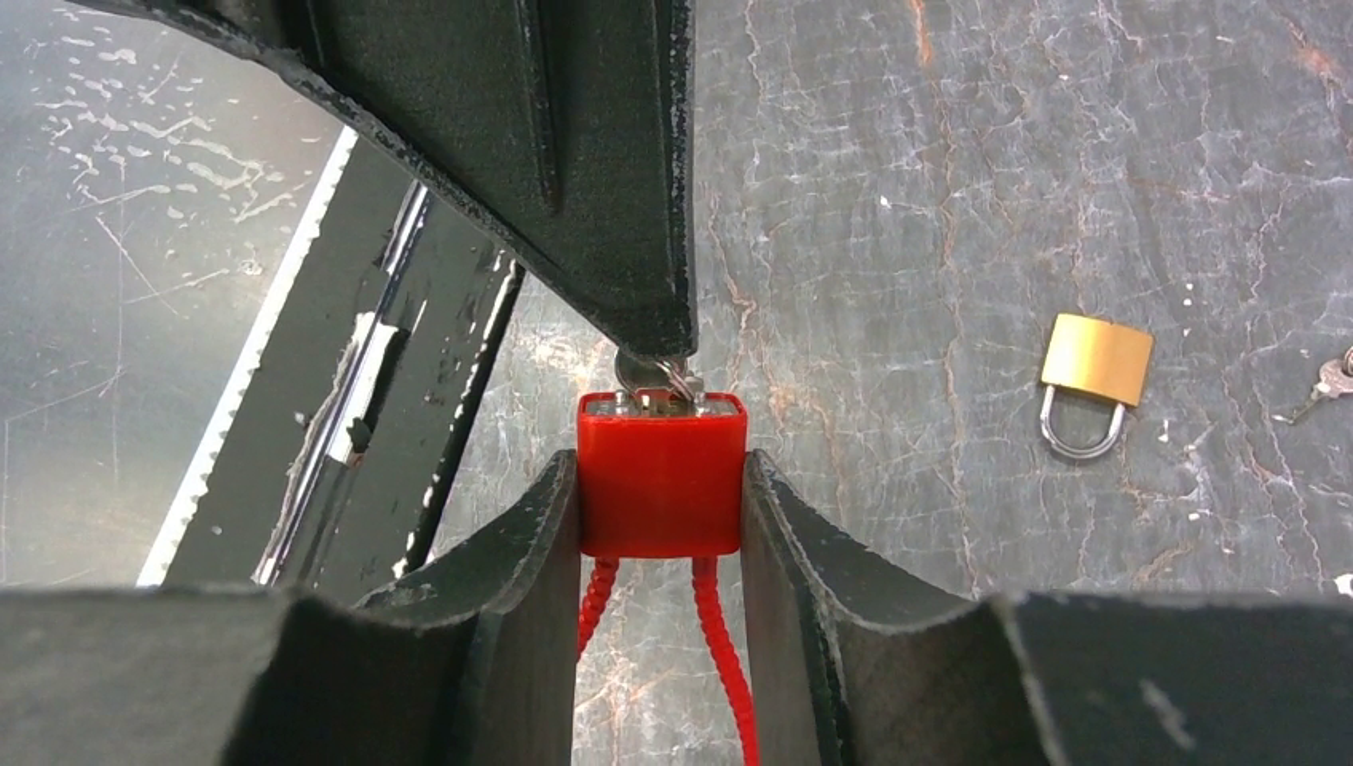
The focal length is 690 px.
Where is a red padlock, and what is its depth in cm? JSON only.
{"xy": [659, 442], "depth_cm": 13.2}
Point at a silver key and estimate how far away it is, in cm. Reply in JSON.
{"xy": [1331, 386], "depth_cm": 26.8}
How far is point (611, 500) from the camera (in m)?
0.134
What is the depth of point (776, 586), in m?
0.091
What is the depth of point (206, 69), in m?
0.407
